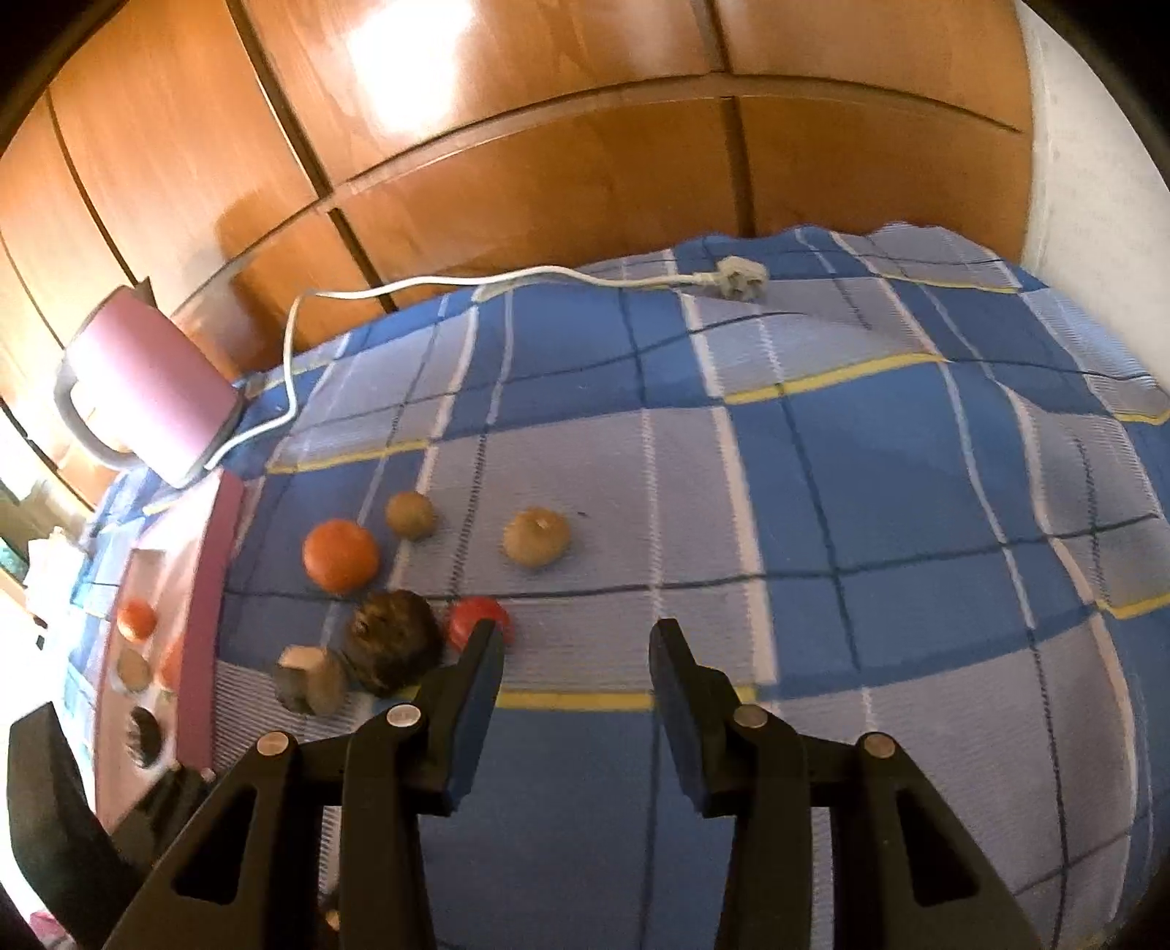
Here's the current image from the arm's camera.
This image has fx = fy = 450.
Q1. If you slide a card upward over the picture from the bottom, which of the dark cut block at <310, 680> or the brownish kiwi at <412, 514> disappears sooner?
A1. The dark cut block.

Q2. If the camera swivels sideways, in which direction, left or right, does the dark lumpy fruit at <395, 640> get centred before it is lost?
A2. Left.

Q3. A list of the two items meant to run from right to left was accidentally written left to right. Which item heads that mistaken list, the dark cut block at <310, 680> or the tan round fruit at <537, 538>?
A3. The dark cut block.

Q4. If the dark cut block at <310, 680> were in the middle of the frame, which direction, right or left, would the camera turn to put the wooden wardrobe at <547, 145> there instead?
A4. Right.

